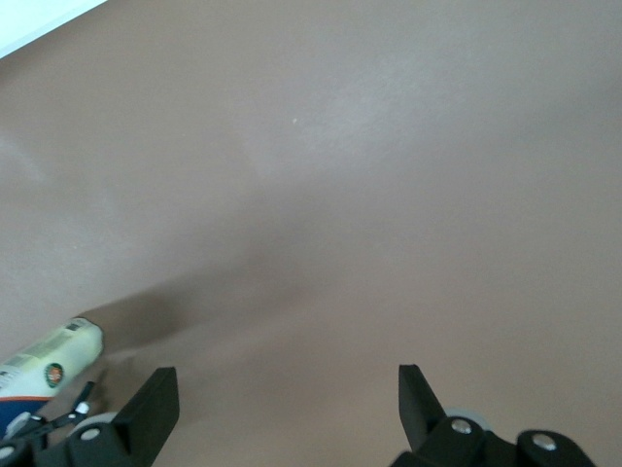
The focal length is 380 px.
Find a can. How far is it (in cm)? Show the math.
Location: (44, 367)
Edges: (27, 348), (58, 392)
Apparent size = √((58 - 27)² + (392 - 348)²) = 54 px
True size ≈ 6.6 cm
Distance = focal length · true size / apparent size = 380 · 6.6 / 54 = 46.4 cm
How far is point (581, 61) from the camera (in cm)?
49.4
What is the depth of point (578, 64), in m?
0.494
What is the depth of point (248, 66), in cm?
49.2
